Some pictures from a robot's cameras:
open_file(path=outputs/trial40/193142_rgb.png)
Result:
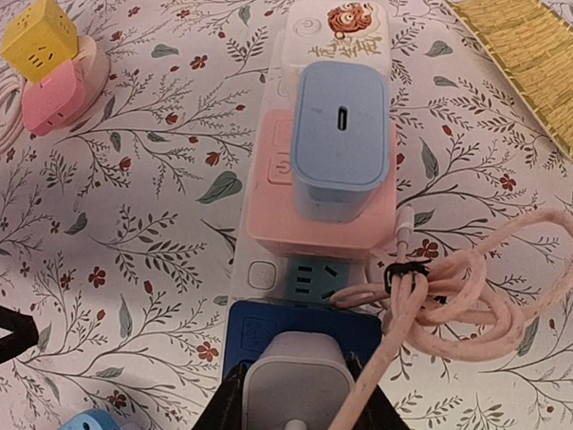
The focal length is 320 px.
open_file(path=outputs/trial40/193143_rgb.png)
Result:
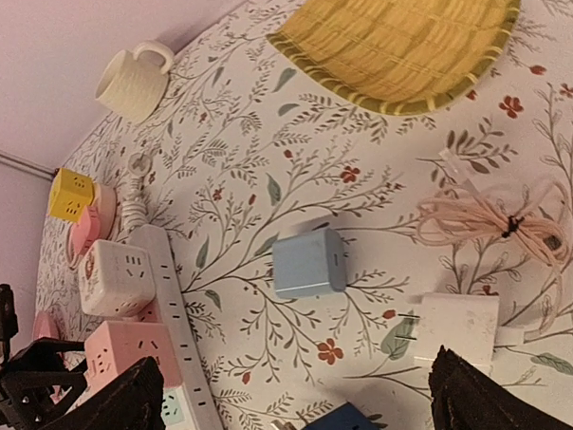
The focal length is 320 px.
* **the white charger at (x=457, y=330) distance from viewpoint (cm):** 14.1
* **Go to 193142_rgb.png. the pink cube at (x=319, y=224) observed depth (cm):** 12.2
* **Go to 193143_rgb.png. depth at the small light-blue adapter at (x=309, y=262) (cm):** 20.2
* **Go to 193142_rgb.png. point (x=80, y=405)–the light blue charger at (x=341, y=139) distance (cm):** 27.5
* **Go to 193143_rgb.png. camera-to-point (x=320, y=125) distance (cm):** 25.9
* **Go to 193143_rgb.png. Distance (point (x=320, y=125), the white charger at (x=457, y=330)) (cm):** 18.6
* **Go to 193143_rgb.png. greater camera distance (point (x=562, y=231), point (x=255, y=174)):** point (x=255, y=174)
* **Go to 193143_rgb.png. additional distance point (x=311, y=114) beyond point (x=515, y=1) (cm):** 12.2
